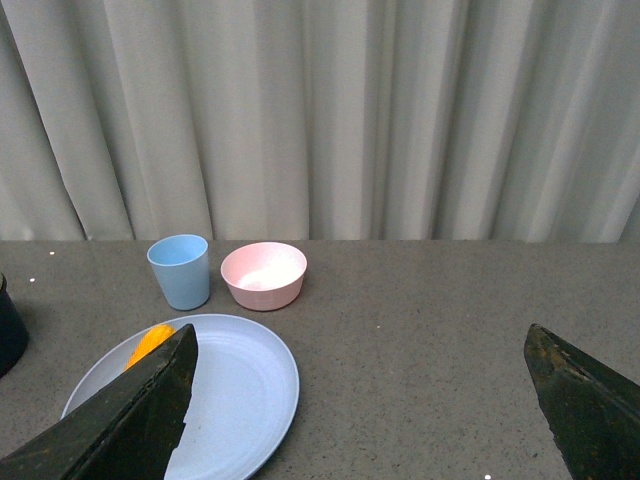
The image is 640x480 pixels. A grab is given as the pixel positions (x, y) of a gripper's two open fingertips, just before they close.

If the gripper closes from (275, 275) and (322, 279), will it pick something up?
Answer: Yes

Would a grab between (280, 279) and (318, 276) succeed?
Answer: Yes

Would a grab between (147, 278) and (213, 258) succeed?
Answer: Yes

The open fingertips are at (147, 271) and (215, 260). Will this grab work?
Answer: Yes

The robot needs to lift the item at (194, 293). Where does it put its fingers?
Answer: [[147, 274], [214, 260]]

